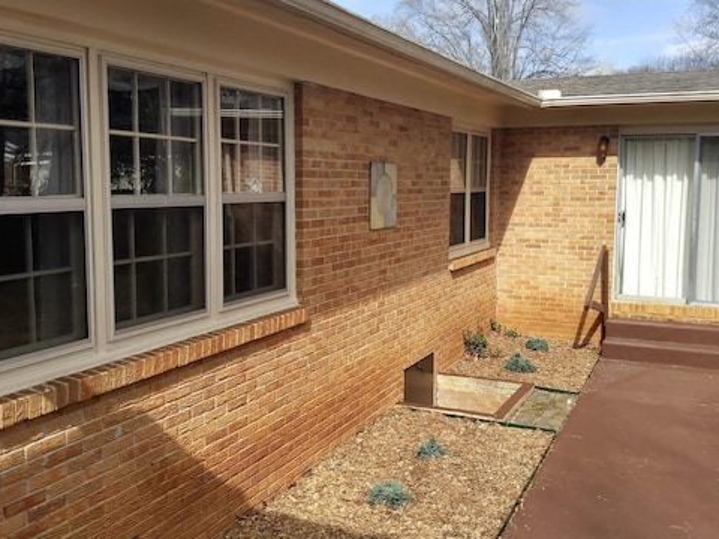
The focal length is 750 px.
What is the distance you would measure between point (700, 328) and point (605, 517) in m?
4.55

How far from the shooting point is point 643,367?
8.32 meters

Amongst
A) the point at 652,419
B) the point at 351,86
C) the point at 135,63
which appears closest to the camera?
the point at 135,63

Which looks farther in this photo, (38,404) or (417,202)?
(417,202)

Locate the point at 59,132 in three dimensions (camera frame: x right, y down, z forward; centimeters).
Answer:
(-129, -59, 320)

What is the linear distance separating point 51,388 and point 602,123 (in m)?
7.57

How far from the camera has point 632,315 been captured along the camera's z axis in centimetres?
901

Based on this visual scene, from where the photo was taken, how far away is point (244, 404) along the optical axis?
449cm

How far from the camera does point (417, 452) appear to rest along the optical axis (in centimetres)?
555

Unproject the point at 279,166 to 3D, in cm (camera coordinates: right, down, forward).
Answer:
(-53, -68, 491)

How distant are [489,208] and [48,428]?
282 inches

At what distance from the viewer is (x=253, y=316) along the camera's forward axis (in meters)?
4.61

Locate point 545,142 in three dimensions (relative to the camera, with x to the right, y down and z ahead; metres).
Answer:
(2.34, -1.59, 9.39)

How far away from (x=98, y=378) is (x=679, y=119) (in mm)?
7459

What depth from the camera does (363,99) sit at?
19.1 feet

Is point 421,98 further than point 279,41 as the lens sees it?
Yes

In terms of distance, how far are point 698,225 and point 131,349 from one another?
24.1 feet

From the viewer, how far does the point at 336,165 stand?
5437mm

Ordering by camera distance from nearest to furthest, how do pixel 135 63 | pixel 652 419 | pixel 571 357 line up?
1. pixel 135 63
2. pixel 652 419
3. pixel 571 357

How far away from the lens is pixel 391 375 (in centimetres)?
662

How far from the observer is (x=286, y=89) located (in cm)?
489

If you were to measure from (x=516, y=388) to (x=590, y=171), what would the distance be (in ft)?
10.6

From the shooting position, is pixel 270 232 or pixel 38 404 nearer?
pixel 38 404
